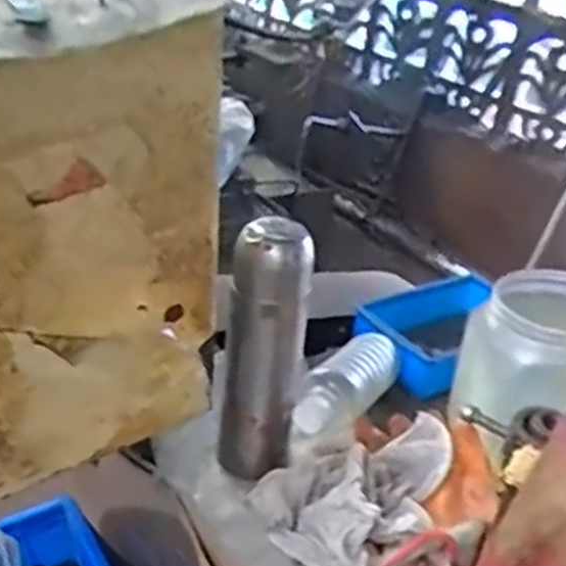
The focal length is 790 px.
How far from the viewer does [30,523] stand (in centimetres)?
81.9

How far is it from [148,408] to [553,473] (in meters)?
0.262

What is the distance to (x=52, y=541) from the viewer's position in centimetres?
83.7

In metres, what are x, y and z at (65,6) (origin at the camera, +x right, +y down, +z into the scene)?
(-0.110, -0.140, 0.404)

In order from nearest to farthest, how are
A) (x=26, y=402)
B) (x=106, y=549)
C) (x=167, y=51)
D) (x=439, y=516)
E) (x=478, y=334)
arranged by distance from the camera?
(x=167, y=51)
(x=26, y=402)
(x=439, y=516)
(x=478, y=334)
(x=106, y=549)

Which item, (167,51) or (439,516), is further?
(439,516)

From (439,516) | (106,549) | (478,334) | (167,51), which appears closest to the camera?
(167,51)

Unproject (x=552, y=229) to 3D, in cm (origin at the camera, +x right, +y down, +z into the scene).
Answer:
(80.4, -15.6, 252.9)

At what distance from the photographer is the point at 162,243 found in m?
0.486

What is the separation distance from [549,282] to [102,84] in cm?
51.0

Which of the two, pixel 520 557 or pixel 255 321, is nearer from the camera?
pixel 520 557

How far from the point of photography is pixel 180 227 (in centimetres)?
49.0

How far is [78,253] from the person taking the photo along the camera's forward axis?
44.7 cm

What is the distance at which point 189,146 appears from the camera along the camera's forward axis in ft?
1.530

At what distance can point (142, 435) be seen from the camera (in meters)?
0.558

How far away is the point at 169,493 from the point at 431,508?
207 millimetres

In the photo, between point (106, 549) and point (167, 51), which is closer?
point (167, 51)

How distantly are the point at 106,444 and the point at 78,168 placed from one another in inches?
8.31

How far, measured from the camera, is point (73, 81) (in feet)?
1.310

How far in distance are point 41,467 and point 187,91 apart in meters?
0.258

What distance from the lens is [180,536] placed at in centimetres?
65.1

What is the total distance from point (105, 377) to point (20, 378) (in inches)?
2.41

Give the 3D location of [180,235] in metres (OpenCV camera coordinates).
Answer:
(-0.064, -0.030, 0.493)
